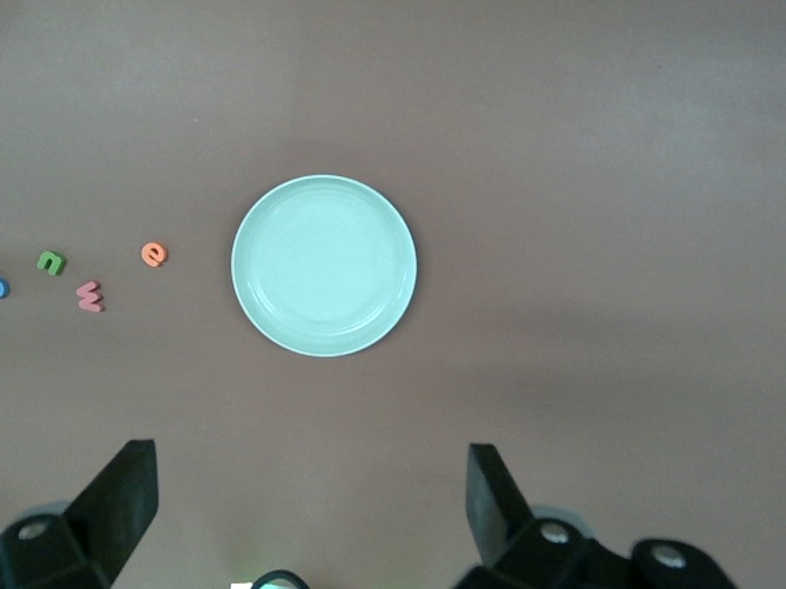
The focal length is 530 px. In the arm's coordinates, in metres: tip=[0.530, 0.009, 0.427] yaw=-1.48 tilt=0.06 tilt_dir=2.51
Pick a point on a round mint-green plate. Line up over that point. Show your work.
Round mint-green plate: pixel (323, 267)
Spot straight below the gripper: (353, 255)
Gap right in the image ≈ -0.033 m
Gap up in the image ≈ -0.013 m
Image right, in the arm's axes = (cos(yaw), sin(yaw)) = (cos(-1.48), sin(-1.48)) = (0.091, -0.996)
Image up, in the arm's axes = (-sin(yaw), cos(yaw)) = (0.996, 0.091)
Move = gap right × image right + gap up × image up = -0.033 × (0.091, -0.996) + (-0.013) × (0.996, 0.091) = (-0.016, 0.032) m
New position = tip + move = (0.530, 0.009) + (-0.016, 0.032) = (0.514, 0.041) m
Distance to move = √((-0.016)² + 0.032²) = 0.036 m
Lined up before the move (within 0.02 m)? 0.036 ≥ 0.02, so no
